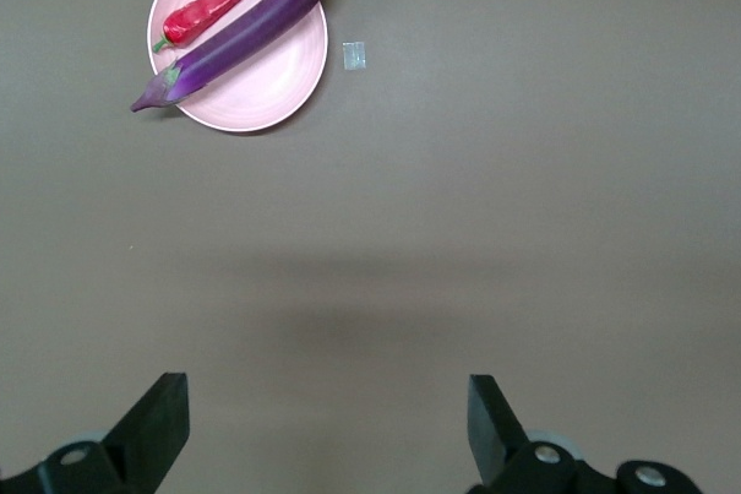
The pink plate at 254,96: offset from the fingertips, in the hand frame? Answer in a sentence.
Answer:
Expressed in the hand's own frame, the displacement to the pink plate at 254,96 is 11.2 centimeters to the left, 15.3 centimeters up and 39.5 centimeters forward.
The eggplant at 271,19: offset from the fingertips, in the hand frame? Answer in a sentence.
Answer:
Expressed in the hand's own frame, the displacement to the eggplant at 271,19 is 8.3 centimeters to the left, 22.7 centimeters up and 35.1 centimeters forward.
